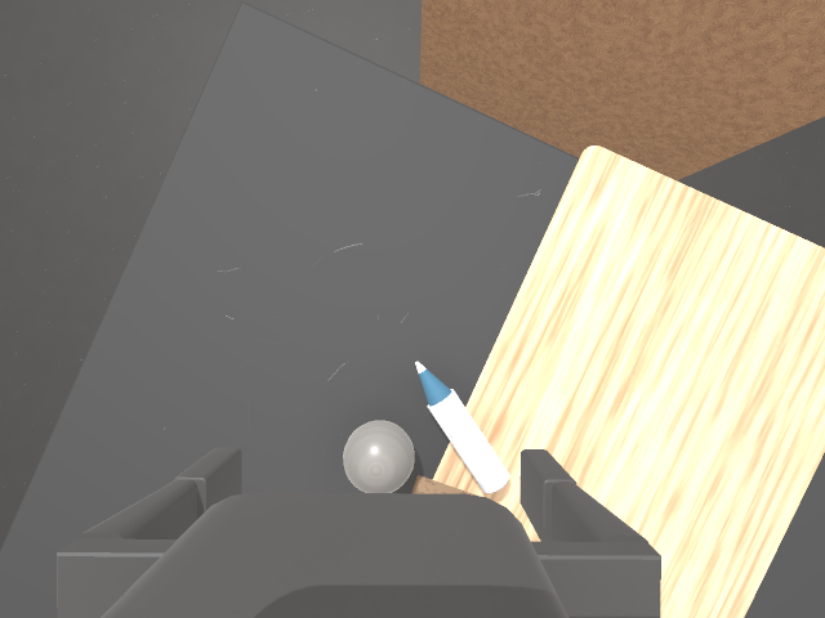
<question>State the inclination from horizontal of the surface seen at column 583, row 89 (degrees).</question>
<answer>90 deg</answer>
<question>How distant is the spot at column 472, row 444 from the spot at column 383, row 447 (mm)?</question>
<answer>52 mm</answer>
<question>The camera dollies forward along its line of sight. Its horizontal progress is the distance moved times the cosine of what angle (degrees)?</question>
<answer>88 deg</answer>
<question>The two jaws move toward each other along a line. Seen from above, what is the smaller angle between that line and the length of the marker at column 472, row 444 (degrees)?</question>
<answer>56 deg</answer>
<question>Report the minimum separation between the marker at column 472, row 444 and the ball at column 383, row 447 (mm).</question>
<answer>18 mm</answer>
